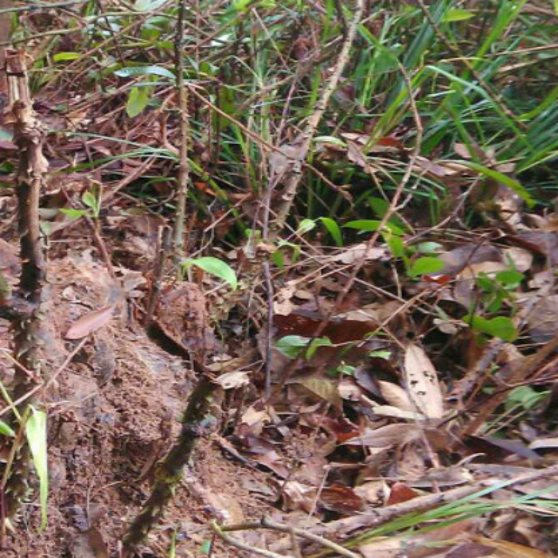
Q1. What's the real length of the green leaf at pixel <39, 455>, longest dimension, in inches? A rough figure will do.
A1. 3 inches

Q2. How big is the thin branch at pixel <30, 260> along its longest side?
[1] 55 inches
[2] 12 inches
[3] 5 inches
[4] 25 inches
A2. [2]

